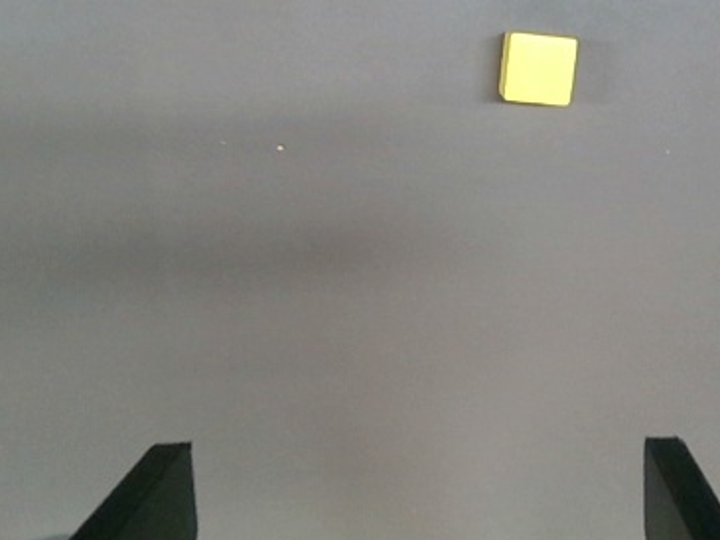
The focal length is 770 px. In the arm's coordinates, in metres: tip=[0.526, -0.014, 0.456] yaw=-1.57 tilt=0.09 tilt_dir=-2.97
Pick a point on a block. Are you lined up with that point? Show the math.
Block: at (537, 69)
Spot straight below the gripper: (442, 136)
Gap right in the picture ~ 0.072 m
Gap up in the picture ~ 0.055 m
Picture right, in the arm's axes = (cos(yaw), sin(yaw)) = (cos(-1.57), sin(-1.57)) = (0.001, -1.000)
Picture up, in the arm's axes = (-sin(yaw), cos(yaw)) = (1.000, 0.001)
Move = gap right * picture right + gap up * picture up = 0.072 * (0.001, -1.000) + 0.055 * (1.000, 0.001) = (0.055, -0.072) m
New position = tip + move = (0.526, -0.014) + (0.055, -0.072) = (0.581, -0.086) m
Distance to move = sqrt(0.055**2 + (-0.072)**2) = 0.091 m
Lined up (within 0.02 m)? 0.091 >= 0.02, so no
